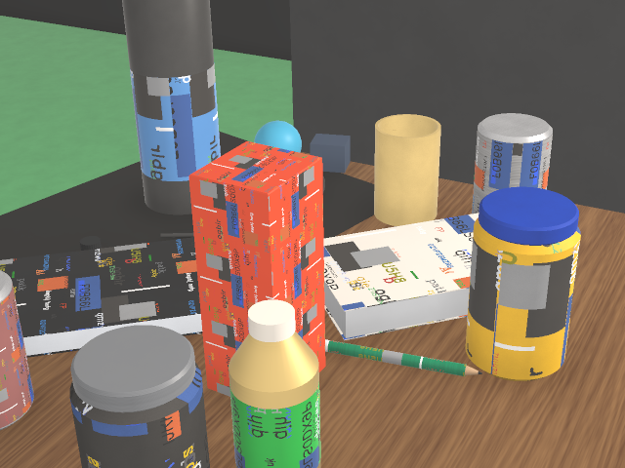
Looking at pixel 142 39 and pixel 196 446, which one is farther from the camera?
pixel 142 39

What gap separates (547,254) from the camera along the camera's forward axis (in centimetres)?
68.9

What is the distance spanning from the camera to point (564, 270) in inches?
27.67

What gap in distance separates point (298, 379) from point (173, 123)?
450 millimetres

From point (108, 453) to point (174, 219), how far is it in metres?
0.470

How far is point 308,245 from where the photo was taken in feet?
2.283

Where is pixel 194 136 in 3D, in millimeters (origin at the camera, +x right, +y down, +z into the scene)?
(-123, -103, 986)

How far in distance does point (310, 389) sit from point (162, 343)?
9.9cm

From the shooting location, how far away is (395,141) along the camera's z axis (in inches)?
37.23

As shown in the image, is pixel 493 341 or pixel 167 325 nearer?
pixel 493 341

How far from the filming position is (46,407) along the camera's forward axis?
28.79 inches

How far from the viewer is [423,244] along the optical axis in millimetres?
890

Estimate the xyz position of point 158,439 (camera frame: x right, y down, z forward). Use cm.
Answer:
(-9.2, 12.3, 56.4)

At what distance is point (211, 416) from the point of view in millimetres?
717

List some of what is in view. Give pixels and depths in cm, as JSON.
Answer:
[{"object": "mug", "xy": [406, 169], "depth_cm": 95.6}, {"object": "jar", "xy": [521, 283], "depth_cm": 70.1}]

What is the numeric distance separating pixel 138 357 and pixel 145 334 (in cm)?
2.5

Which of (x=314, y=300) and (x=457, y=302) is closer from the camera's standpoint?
(x=314, y=300)

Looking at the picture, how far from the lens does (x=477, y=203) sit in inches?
38.14
